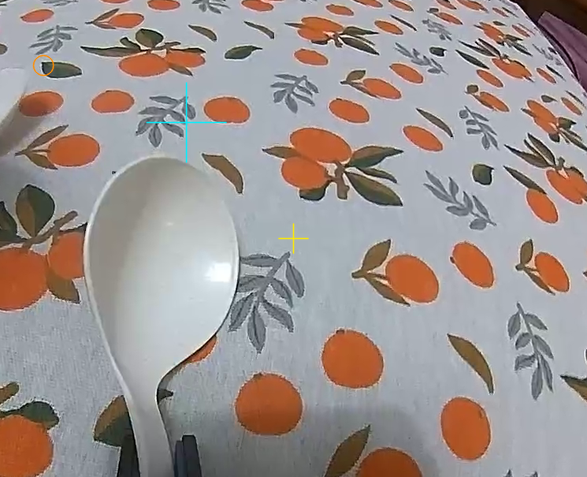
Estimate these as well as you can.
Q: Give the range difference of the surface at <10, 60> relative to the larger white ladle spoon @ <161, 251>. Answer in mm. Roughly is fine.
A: 72 millimeters.
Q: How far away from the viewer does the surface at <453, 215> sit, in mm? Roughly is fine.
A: 207 millimeters.
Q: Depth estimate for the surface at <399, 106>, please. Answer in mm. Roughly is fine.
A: 254 millimeters.
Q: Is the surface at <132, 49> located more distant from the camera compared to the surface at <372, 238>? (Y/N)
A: Y.
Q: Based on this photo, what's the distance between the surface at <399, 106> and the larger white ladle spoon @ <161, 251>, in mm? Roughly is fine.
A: 164 millimeters.
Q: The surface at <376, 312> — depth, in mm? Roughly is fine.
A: 163 millimeters.
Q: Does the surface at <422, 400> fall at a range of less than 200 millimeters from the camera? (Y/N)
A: Y.
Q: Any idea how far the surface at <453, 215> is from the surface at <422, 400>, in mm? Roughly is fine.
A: 90 millimeters.
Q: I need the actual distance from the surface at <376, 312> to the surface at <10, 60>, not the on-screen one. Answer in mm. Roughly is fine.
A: 225 millimeters.
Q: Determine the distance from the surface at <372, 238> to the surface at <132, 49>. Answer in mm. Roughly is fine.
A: 163 millimeters.
